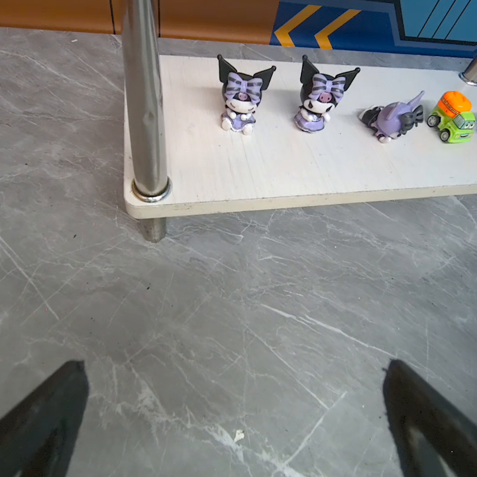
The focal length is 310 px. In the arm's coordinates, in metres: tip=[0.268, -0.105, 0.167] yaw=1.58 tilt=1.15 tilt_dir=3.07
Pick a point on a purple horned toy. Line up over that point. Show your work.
Purple horned toy: pixel (394, 118)
Spot straight below the gripper: (195, 426)
Gap right in the image ≈ 0.169 m
Gap up in the image ≈ 0.229 m
Image right, in the arm's axes = (cos(yaw), sin(yaw)) = (cos(1.58), sin(1.58)) = (-0.009, 1.000)
Image up, in the arm's axes = (-sin(yaw), cos(yaw)) = (-1.000, -0.009)
Move = gap right × image right + gap up × image up = 0.169 × (-0.009, 1.000) + 0.229 × (-1.000, -0.009) = (-0.231, 0.167) m
New position = tip + move = (0.268, -0.105) + (-0.231, 0.167) = (0.037, 0.062) m
Length of the move = √((-0.231)² + 0.167²) = 0.285 m
Lined up before moving (within 0.02 m)? 0.285 ≥ 0.02, so no
